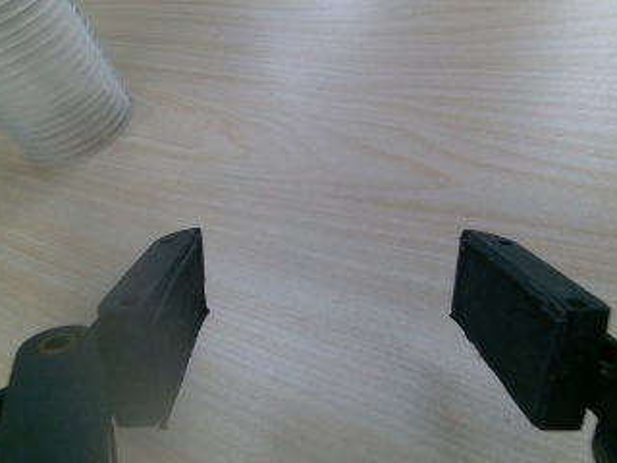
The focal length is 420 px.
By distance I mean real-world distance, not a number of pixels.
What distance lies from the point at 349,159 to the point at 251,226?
0.181 feet

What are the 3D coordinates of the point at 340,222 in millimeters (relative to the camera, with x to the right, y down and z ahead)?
(13, -4, 174)

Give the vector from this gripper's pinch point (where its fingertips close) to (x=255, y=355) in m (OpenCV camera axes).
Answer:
(-0.023, 0.037, 0.034)

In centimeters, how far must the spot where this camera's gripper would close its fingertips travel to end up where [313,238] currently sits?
6.0

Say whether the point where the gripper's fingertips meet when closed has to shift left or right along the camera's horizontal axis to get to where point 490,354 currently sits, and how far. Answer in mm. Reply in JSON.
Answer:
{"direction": "right", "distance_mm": 34}

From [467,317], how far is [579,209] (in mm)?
94

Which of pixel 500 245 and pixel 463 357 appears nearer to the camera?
pixel 500 245

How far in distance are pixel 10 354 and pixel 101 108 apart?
129mm

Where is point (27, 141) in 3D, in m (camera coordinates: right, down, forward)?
(-0.148, -0.047, 0.213)

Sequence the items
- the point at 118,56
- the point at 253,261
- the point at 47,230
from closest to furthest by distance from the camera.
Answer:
the point at 253,261, the point at 47,230, the point at 118,56

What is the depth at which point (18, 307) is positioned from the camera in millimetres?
175

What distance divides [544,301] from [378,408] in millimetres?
76

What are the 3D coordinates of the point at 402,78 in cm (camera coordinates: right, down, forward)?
(4.9, -8.1, 22.2)

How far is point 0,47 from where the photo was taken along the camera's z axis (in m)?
0.176

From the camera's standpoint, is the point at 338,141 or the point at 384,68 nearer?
the point at 338,141

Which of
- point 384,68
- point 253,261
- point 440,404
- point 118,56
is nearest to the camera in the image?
point 440,404

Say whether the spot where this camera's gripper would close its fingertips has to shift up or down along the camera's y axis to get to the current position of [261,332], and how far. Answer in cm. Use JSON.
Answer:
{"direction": "down", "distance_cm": 3.0}

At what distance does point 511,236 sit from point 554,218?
0.70 inches

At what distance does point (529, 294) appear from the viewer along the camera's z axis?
0.075 m

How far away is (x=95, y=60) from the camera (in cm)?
21.1

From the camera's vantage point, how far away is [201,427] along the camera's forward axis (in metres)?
0.136

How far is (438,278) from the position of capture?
15.3 cm

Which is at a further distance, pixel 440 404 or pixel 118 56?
pixel 118 56

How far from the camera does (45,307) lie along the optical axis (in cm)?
17.3

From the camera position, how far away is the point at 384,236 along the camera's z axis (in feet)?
0.549

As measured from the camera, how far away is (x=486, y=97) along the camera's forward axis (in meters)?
0.203

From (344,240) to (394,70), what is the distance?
111 mm
